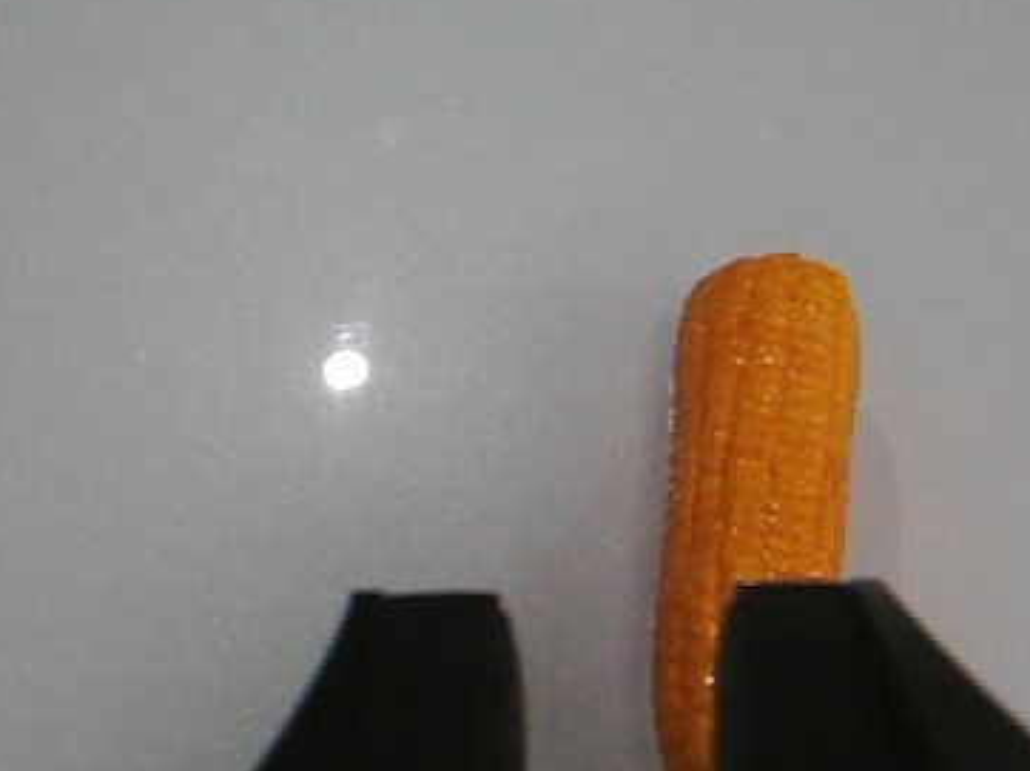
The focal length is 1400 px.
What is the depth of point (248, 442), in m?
0.358
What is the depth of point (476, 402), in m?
0.363
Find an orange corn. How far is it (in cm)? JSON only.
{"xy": [766, 345], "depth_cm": 31.8}
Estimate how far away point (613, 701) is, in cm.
32.0
